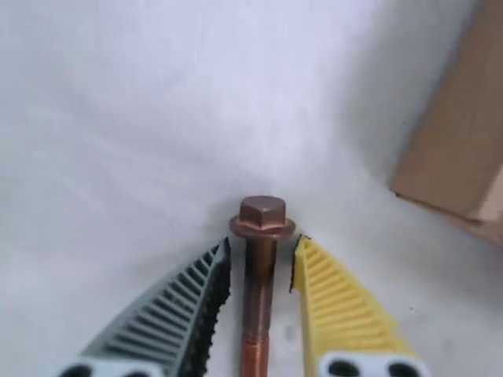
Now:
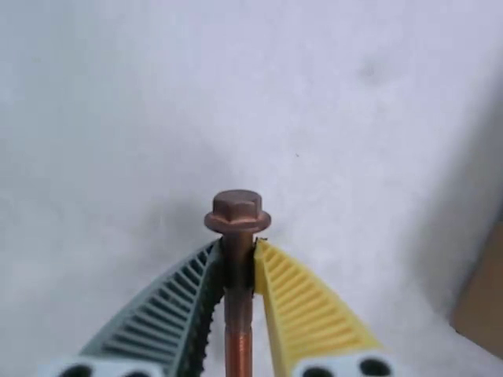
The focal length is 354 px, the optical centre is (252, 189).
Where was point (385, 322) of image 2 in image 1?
[317, 194]
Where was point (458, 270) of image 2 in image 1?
[407, 127]
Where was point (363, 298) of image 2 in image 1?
[290, 168]
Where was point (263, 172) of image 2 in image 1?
[152, 16]
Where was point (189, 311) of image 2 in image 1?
on the gripper
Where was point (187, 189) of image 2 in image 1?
[56, 46]
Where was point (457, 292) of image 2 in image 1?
[405, 154]
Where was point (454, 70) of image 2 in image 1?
out of view
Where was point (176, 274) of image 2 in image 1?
on the gripper
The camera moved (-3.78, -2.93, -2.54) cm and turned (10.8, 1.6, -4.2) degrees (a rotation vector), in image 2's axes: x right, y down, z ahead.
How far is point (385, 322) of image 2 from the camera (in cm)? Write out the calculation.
Match in image 1: (317, 194)
Lens distortion: small
With the camera's turn undone = (317, 194) rotated by (-10.8, -1.6, 4.2) degrees = (305, 266)
Shift in x = 305 - 385 = -80 px
Pixels from centre = 305 - 252 = 53 px
Depth = (focal length * move right - pixels from centre * move ahead) / shift = (354 * (-3.78) - 53 * (-2.54)) / (-80) = (-1338.12 - (-134.62)) / (-80) = -1203.5 / (-80) = 15.0 cm
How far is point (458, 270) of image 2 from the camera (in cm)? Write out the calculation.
Match in image 1: (407, 127)
Lens distortion: small
With the camera's turn undone = (407, 127) rotated by (-10.8, -1.6, 4.2) degrees = (395, 205)
Shift in y = 205 - 270 = -65 px
Pixels from centre = 205 - 189 = 16 px
Depth = (focal length * move down - pixels from centre * move ahead) / shift = (354 * (-2.93) - 16 * (-2.54)) / (-65) = (-1037.22 - (-40.64)) / (-65) = -996.58 / (-65) = 15.3 cm
